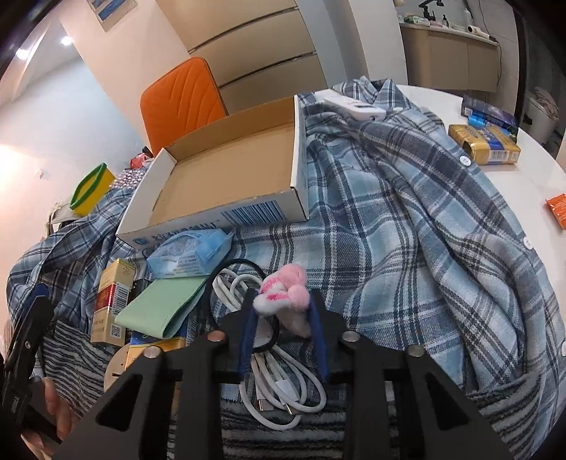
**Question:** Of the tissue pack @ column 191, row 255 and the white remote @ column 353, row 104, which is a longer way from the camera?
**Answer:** white remote

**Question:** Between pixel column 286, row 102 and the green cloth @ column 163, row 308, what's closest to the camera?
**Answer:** green cloth @ column 163, row 308

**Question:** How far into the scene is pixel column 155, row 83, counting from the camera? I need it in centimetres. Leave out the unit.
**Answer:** 47.8

